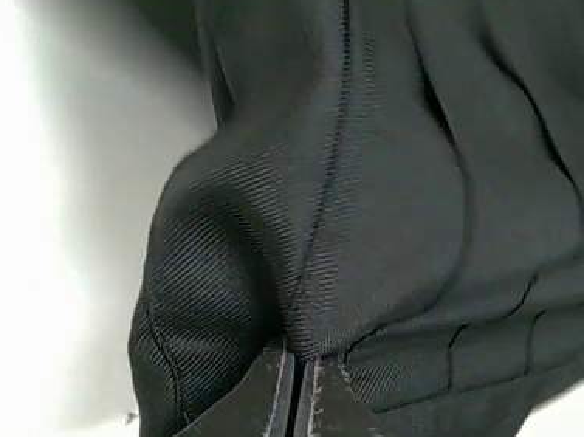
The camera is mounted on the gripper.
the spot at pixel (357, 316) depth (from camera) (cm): 14.2
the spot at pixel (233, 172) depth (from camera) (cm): 13.0
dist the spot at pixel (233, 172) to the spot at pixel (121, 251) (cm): 21.4
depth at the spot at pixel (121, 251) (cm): 32.8
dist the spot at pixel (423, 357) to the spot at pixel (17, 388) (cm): 20.5
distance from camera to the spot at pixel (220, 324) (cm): 14.3
